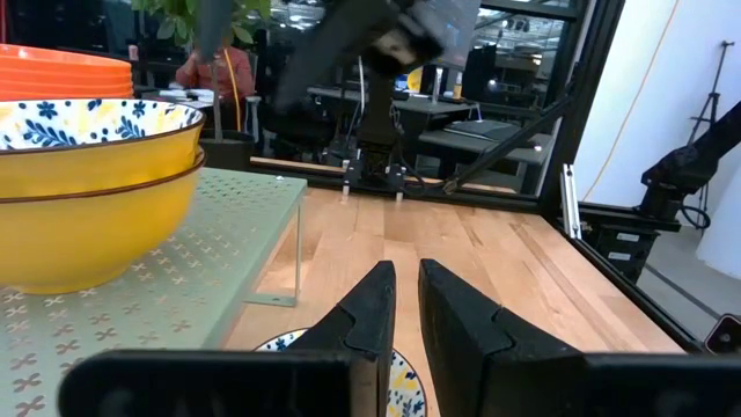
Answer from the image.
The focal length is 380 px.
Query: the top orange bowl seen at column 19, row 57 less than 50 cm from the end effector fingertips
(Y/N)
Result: Y
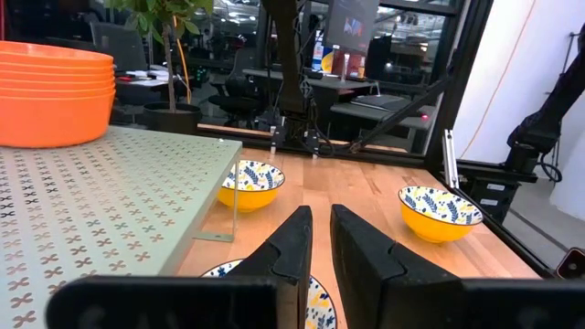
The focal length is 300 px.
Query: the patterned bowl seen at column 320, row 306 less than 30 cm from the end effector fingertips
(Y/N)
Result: Y
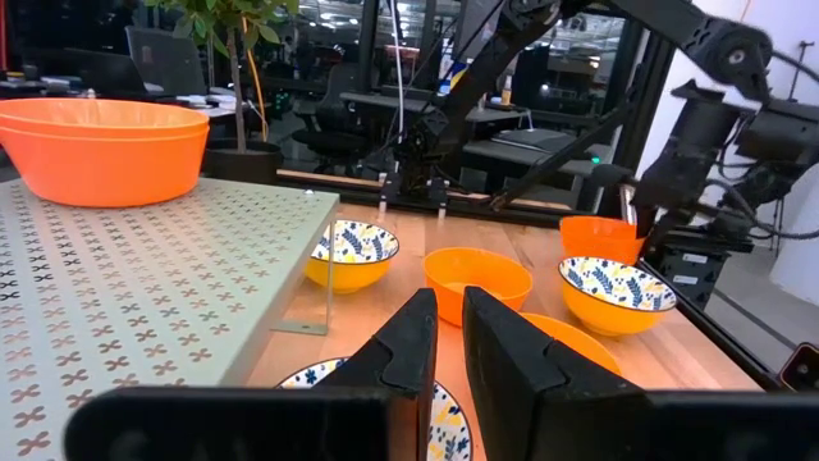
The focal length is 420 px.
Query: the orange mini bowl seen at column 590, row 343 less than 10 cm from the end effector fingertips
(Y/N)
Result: N
